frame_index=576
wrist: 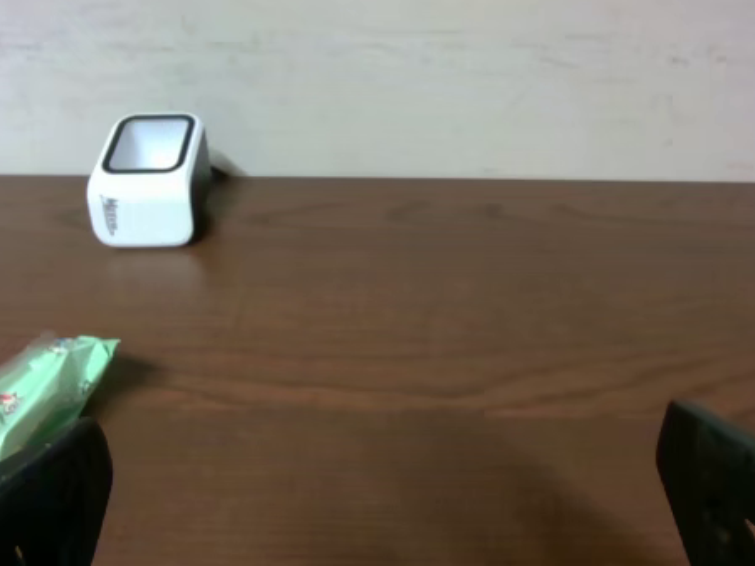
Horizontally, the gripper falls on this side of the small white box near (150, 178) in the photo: right
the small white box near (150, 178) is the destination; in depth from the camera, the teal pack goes farther
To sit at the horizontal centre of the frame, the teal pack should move right.
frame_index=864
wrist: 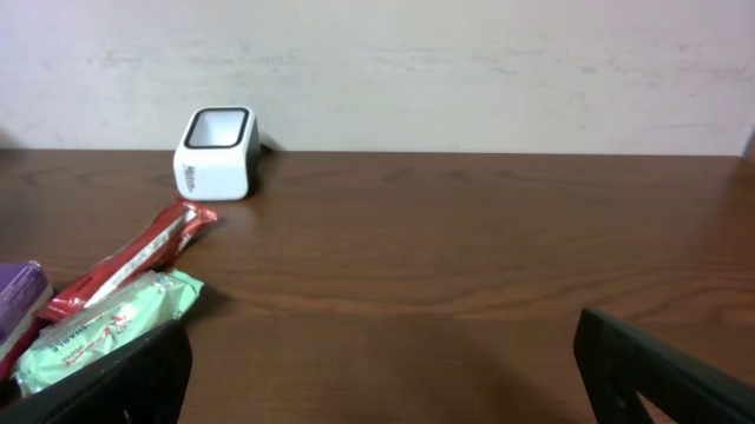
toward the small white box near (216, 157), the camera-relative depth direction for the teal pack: farther
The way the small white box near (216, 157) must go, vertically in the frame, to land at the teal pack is down.
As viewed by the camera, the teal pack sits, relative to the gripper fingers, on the left.
